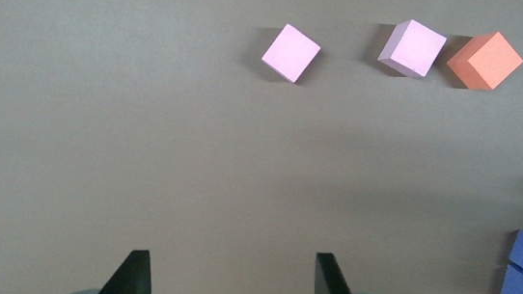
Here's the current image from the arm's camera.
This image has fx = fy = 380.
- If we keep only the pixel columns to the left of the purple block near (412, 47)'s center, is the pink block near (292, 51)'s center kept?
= yes
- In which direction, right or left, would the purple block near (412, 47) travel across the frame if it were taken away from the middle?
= right
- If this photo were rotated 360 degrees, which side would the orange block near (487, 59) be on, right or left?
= right
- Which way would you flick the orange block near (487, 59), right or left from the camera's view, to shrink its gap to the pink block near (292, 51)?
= left
